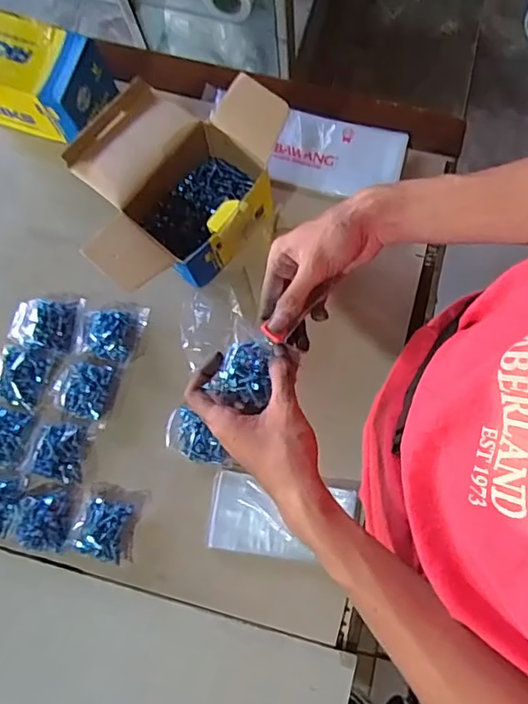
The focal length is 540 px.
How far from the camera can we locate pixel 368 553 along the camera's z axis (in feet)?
1.217

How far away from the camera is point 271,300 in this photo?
46.7 cm

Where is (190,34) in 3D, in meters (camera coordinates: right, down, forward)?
(-0.180, -0.786, 1.311)

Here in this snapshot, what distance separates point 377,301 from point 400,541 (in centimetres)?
31.0

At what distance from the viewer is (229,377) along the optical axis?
43.8 centimetres

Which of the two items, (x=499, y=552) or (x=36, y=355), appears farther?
(x=36, y=355)

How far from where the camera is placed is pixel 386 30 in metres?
1.641

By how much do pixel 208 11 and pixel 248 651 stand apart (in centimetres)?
123.1

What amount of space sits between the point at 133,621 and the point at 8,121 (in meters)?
0.632

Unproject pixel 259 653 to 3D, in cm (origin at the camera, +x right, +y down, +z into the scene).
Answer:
(-0.4, 31.8, 58.1)

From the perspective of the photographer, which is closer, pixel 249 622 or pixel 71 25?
pixel 249 622

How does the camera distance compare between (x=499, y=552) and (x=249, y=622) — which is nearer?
(x=499, y=552)

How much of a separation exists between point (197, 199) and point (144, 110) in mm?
114

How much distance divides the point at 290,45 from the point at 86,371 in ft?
3.177

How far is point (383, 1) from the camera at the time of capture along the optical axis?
5.321 ft

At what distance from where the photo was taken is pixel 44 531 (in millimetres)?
603

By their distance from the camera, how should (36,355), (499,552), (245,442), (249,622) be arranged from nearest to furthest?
(499,552) < (245,442) < (249,622) < (36,355)

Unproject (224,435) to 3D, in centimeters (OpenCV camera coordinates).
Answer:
(-2.9, 6.3, 41.6)

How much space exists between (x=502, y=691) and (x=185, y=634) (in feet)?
1.218

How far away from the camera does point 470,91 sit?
5.306ft

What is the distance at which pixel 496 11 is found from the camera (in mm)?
1616

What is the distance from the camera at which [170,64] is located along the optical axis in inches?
29.64

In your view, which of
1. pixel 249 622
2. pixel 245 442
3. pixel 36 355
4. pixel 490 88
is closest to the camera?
pixel 245 442
